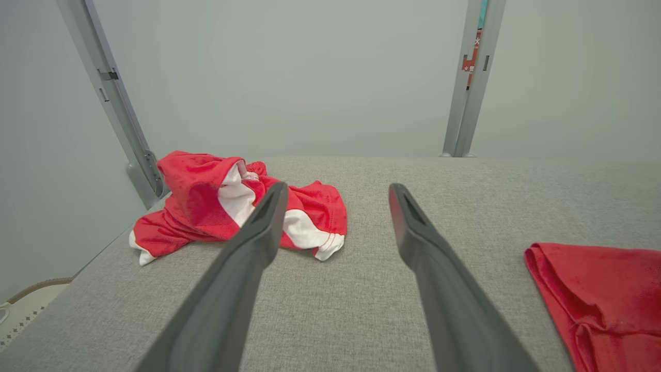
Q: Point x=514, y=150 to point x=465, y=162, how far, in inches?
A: 16.5
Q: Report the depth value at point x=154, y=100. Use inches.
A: 29.6
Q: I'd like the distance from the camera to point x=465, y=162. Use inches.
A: 16.1
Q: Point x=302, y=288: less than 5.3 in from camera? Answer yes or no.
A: no
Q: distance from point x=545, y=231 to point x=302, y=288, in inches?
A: 10.0
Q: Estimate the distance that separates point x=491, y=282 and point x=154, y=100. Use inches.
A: 36.2
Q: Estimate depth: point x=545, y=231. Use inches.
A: 10.1
